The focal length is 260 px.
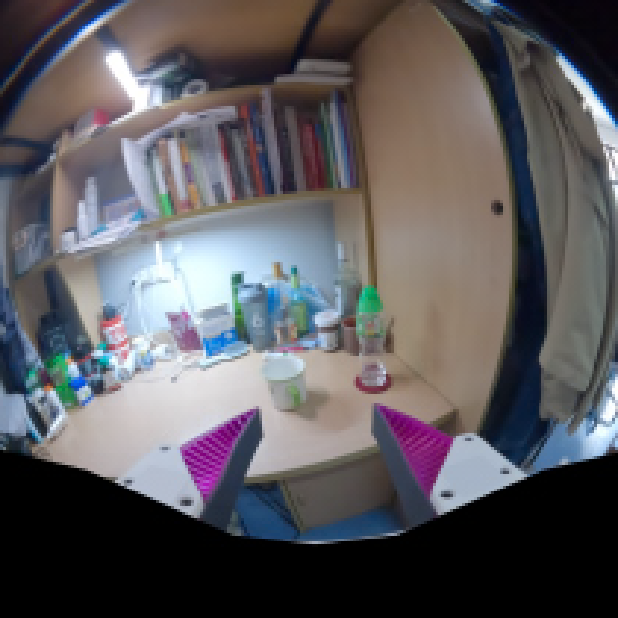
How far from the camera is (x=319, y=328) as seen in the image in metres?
0.759

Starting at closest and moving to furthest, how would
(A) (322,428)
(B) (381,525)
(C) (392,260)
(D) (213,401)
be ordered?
(A) (322,428), (D) (213,401), (C) (392,260), (B) (381,525)

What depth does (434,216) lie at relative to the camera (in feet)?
1.438

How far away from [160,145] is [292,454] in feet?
2.651

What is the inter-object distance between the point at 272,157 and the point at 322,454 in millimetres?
688

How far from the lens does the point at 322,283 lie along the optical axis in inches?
44.26

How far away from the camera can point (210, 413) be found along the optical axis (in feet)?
1.768

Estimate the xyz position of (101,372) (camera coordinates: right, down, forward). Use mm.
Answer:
(-658, 197, 588)

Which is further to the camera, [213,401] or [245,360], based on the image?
[245,360]

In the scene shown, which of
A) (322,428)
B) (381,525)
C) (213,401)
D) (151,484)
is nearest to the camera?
(151,484)

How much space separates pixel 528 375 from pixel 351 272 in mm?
603

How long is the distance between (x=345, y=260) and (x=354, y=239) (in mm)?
71

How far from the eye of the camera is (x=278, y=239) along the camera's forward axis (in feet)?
3.356

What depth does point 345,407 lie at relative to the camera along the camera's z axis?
1.734 feet

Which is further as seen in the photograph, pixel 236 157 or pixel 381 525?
pixel 381 525

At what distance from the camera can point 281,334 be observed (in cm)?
81.0

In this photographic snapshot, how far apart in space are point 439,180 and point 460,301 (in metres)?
0.230

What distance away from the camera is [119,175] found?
0.709 metres

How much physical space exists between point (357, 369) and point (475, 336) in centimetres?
34.4

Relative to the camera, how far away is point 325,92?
546mm

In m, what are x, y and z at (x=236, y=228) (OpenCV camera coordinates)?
(-0.289, -0.323, 0.967)

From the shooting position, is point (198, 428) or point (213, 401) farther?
point (213, 401)

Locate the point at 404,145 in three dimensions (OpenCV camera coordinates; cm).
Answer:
(20.6, -35.7, 45.0)
